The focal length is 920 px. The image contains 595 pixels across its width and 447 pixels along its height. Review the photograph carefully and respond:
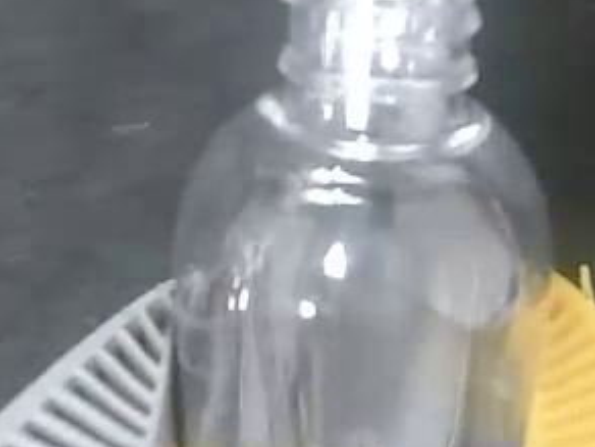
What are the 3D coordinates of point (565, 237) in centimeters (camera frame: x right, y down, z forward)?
(4.3, 0.2, 14.7)

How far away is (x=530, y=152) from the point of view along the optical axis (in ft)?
0.459

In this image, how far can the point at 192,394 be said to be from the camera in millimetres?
107

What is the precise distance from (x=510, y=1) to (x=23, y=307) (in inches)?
3.71

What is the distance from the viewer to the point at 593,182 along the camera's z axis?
142 millimetres

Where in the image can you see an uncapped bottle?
(369, 160)

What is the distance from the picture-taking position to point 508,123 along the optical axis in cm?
13.8

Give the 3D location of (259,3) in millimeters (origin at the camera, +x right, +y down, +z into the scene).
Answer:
(-5, -32, 132)

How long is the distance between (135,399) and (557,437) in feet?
0.154

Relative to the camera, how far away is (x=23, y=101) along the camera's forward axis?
0.141m

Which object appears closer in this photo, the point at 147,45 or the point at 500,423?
the point at 500,423

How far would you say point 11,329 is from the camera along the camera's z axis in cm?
16.3

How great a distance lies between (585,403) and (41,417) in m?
0.060

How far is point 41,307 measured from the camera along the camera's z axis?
6.30 inches

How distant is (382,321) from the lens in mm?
96

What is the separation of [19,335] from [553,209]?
0.092m

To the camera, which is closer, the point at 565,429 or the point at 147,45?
the point at 565,429
